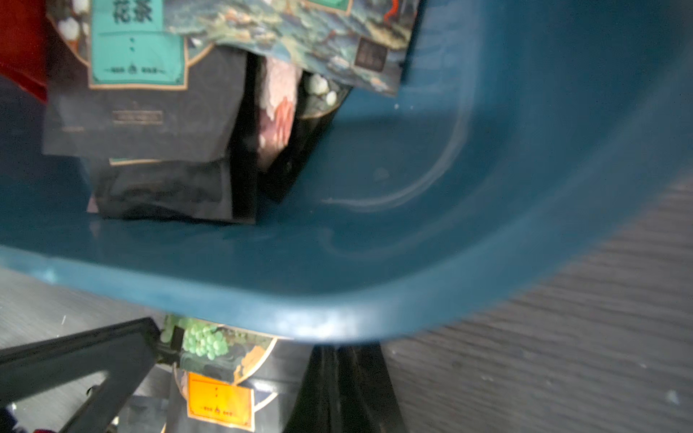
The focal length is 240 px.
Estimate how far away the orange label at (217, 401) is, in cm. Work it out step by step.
Real span ≈ 3.0 cm
Opposite edges: (188, 394), (252, 410)
Span in the image = √((252 − 188)² + (410 − 394)²) = 66 px
Distance from the camera = focal length × real span ÷ span in the image = 240 × 3.0 ÷ 66 = 10.9 cm
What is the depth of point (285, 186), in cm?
9.8
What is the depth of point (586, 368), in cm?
7.2
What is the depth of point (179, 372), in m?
0.11
